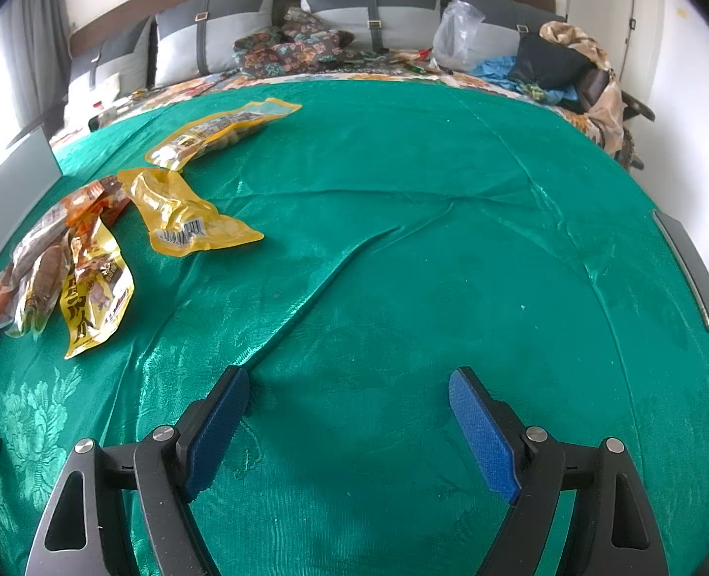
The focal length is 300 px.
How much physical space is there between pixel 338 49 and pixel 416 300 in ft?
2.856

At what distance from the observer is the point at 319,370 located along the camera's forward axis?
120 mm

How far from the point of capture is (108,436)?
0.298 ft

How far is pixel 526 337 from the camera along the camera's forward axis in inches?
5.07

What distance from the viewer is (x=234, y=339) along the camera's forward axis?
0.417ft

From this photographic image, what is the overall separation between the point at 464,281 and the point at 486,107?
0.351 metres

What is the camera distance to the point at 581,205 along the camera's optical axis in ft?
0.674

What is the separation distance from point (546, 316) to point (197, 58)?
4.352 feet

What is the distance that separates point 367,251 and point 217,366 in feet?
0.312

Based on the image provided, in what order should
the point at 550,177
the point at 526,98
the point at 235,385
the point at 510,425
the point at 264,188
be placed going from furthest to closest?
the point at 526,98 → the point at 550,177 → the point at 264,188 → the point at 235,385 → the point at 510,425

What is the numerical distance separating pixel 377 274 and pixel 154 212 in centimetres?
14.5

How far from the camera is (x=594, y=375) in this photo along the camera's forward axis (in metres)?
0.114

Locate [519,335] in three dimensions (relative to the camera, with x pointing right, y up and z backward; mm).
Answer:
(80, -22, -130)

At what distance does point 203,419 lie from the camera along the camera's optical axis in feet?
0.242

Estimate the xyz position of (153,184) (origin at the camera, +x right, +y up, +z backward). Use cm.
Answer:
(-14.5, 7.6, -17.5)

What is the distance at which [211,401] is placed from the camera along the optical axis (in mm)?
83

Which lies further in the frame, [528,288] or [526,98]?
[526,98]

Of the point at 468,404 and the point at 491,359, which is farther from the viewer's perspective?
the point at 491,359

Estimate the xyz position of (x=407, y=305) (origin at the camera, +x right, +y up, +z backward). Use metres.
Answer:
(0.025, -0.008, -0.140)

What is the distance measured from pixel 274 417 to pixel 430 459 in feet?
0.203

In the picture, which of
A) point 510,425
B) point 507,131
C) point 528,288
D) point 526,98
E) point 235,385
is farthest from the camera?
point 526,98

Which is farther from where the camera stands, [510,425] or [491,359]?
[491,359]

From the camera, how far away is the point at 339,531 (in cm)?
8.0
